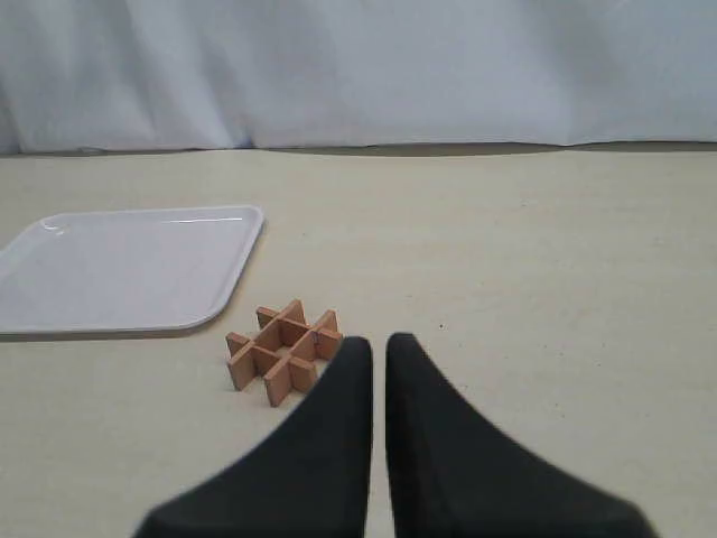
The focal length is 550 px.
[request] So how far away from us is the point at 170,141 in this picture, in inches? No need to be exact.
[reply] 30 in
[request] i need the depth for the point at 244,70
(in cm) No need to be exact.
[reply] 70 cm
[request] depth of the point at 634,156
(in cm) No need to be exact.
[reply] 64 cm
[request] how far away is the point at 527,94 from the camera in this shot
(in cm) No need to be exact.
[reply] 64 cm
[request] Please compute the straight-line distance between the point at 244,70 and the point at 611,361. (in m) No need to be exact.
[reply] 0.54 m
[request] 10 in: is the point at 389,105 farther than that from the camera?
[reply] yes
